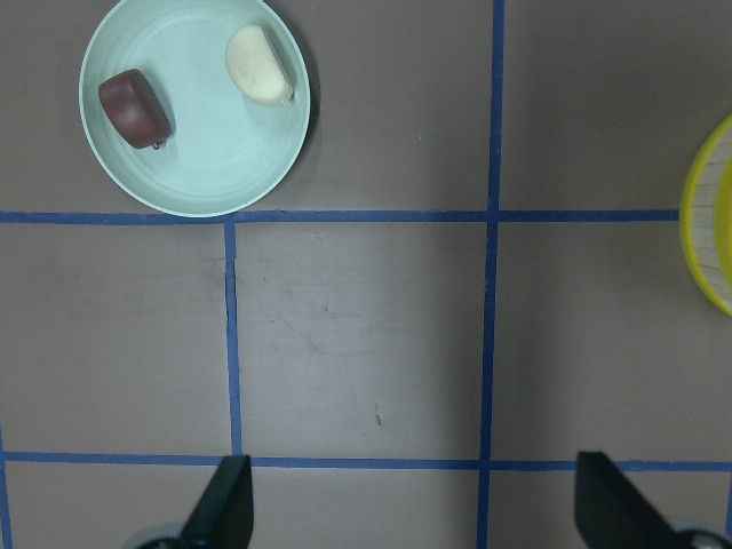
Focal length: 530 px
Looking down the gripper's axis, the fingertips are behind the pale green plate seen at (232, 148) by 33.1 cm.
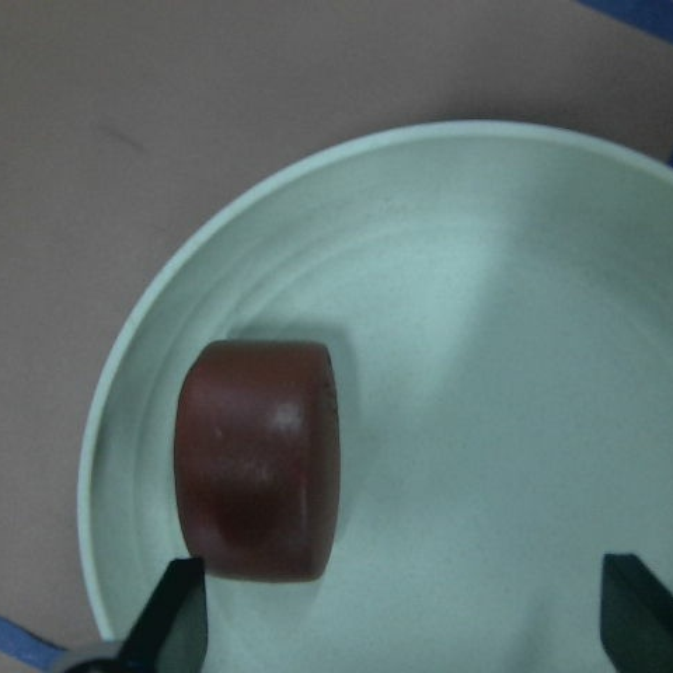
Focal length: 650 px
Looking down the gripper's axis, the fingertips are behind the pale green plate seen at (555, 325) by 2.1 cm.
